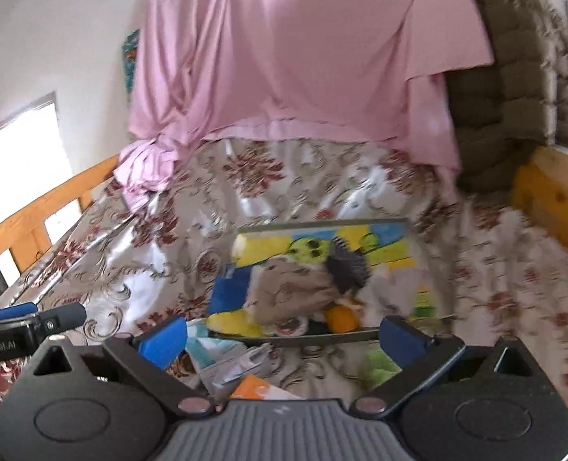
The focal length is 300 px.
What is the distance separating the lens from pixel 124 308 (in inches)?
16.36

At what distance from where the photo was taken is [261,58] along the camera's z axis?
892 mm

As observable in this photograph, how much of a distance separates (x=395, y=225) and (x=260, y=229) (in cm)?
27.3

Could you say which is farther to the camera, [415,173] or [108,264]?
[415,173]

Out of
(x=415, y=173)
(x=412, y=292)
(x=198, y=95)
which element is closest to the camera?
(x=412, y=292)

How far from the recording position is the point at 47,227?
57.4cm

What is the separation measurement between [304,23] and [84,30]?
3.407 ft

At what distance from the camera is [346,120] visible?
0.904 metres

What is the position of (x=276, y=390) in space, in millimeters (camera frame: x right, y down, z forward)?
(-8, 180, 307)

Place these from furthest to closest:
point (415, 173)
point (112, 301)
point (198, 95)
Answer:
point (198, 95) > point (415, 173) > point (112, 301)

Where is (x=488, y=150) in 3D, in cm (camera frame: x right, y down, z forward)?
(49.6, -20.1, 59.2)

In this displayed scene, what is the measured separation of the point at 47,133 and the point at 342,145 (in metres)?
1.531

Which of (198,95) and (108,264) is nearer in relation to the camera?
(108,264)

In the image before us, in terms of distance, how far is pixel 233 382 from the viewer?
0.319 meters

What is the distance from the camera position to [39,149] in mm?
1240

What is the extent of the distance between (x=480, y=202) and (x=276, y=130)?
0.556 metres

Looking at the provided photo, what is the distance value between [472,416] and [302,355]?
1.262 ft

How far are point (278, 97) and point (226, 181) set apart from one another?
16.07 inches

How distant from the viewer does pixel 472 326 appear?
36.8cm

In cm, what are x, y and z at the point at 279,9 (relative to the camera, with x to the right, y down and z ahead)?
(-1.6, -76.1, 83.3)

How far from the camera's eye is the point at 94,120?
1.147 m

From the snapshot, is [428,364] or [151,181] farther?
[151,181]

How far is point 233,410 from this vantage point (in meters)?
0.052
